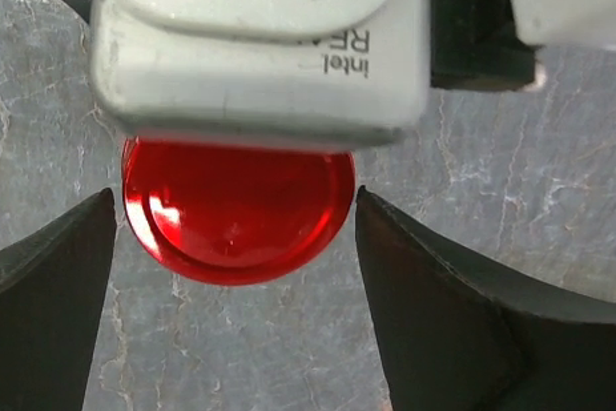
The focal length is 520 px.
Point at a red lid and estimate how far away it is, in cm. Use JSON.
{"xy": [230, 216], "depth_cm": 14.1}
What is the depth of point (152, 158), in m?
0.131
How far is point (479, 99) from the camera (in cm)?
29.0
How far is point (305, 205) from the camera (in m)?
0.142
